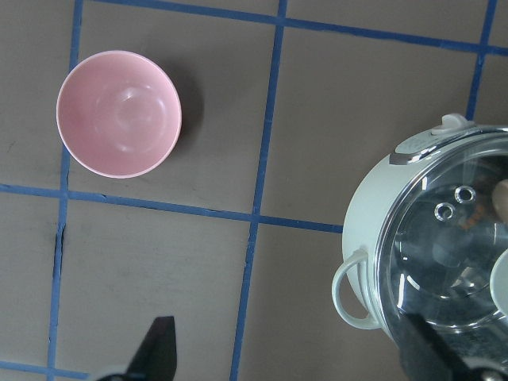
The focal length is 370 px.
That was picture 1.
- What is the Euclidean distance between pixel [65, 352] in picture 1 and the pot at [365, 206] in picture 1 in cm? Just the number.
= 42.6
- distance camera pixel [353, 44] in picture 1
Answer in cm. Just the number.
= 43.8
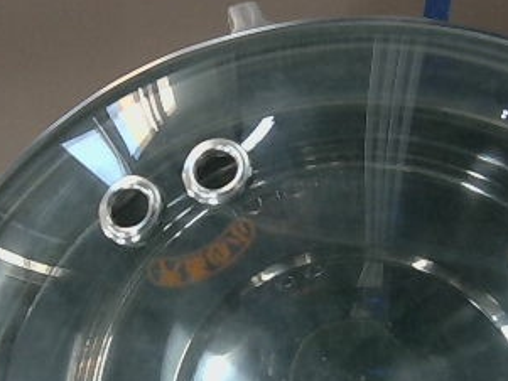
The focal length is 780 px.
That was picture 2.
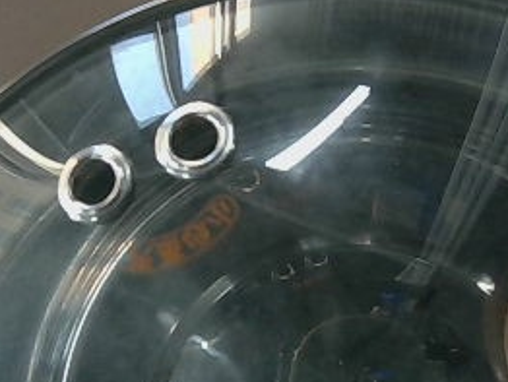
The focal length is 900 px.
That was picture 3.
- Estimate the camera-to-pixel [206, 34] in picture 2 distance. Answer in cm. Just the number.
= 33.3
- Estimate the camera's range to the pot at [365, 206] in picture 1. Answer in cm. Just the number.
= 37.8
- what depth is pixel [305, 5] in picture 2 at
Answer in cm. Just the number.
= 32.7
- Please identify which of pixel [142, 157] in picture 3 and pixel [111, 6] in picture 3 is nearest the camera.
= pixel [142, 157] in picture 3
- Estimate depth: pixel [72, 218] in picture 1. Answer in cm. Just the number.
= 46.2
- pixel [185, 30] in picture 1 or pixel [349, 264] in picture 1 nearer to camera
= pixel [349, 264] in picture 1
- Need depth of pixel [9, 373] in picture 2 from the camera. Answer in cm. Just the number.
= 21.2
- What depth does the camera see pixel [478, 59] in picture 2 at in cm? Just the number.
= 18.9
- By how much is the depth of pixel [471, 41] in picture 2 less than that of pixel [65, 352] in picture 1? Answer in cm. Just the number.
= 29.4
